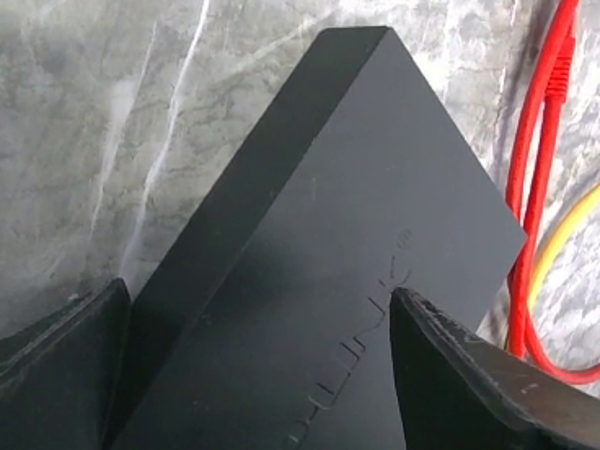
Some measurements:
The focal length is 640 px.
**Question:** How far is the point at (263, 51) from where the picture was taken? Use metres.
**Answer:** 0.165 m

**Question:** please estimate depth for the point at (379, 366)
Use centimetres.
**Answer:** 18.1 cm

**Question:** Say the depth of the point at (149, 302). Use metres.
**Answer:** 0.151 m

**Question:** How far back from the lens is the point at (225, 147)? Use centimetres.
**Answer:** 16.4 cm

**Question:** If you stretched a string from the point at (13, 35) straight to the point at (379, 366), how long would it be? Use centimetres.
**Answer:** 12.4 cm

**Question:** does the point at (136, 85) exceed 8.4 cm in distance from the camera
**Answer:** Yes

